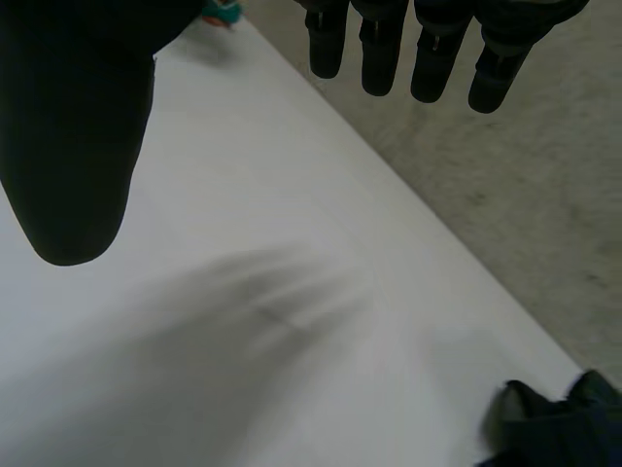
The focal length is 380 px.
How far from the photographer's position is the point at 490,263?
65.3cm

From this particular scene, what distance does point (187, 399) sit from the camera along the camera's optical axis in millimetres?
188

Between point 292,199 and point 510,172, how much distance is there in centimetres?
42.0

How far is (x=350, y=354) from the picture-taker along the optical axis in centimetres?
28.2

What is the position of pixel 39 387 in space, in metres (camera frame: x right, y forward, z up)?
(-0.111, 0.156, -0.065)

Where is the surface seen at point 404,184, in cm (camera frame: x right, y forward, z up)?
(18.0, 70.9, 8.5)

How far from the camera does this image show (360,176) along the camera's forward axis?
1.879 feet

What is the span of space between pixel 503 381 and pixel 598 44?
19.39 inches

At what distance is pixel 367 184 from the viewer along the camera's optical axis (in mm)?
570

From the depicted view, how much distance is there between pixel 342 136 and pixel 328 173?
0.645 feet

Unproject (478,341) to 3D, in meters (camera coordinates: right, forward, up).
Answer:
(0.190, 0.424, -0.123)

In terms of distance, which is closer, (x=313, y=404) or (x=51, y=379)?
(x=51, y=379)

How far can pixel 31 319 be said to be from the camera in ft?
0.568

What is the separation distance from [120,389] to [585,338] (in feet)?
2.189

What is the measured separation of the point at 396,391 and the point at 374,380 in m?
0.021

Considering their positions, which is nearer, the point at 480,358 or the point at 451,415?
the point at 451,415

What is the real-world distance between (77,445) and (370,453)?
0.528 feet

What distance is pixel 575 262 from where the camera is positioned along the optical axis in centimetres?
58.2

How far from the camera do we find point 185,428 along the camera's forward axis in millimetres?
178

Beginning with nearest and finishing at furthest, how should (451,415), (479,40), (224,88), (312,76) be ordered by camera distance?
1. (451,415)
2. (224,88)
3. (479,40)
4. (312,76)

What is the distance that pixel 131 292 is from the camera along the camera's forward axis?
0.211 meters

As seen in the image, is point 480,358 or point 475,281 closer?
point 480,358

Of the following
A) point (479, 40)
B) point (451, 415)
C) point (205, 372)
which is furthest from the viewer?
point (479, 40)
